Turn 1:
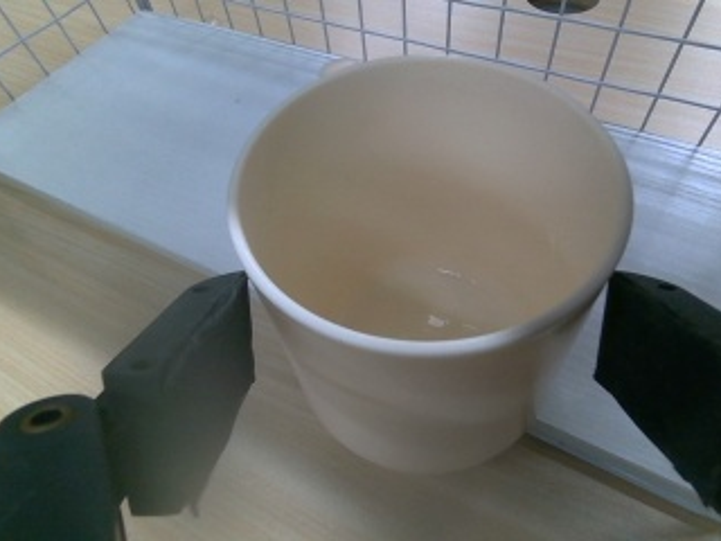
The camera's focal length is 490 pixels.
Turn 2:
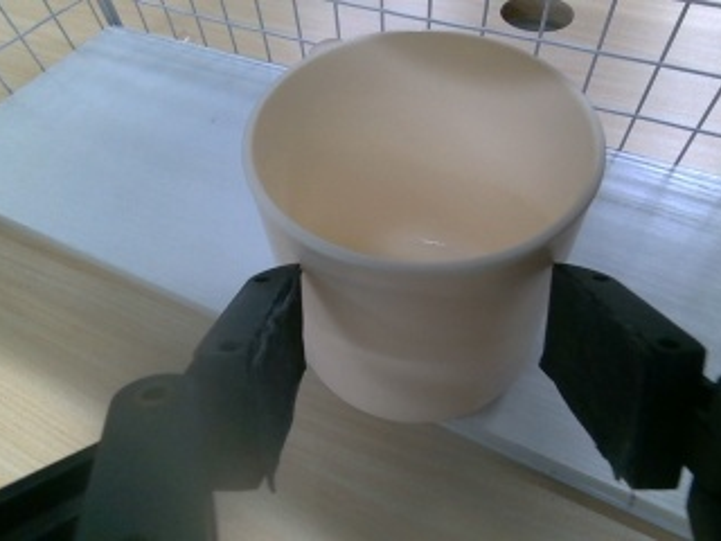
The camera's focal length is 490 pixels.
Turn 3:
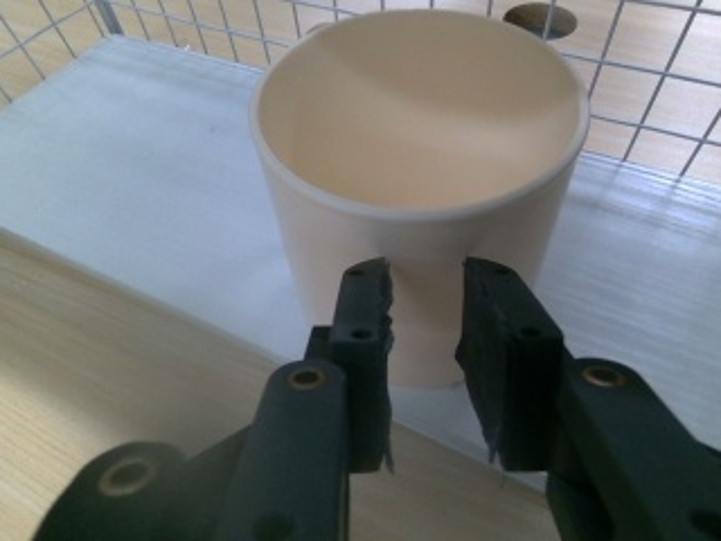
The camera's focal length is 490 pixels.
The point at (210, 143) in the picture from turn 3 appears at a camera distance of 26.0 cm.
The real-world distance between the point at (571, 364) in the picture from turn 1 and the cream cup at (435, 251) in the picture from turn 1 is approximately 6.1 cm.
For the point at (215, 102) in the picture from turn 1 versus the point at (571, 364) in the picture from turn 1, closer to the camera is the point at (571, 364) in the picture from turn 1.
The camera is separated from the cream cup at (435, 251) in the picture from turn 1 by 17.2 cm.
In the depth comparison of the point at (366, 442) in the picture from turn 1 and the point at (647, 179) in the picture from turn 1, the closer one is the point at (366, 442) in the picture from turn 1.
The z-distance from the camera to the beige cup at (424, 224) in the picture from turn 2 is 19.4 cm.
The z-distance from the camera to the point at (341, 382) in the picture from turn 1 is 8.3 cm.
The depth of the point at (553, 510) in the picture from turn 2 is 15.8 cm.
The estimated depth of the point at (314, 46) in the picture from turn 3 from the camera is 14.1 cm.
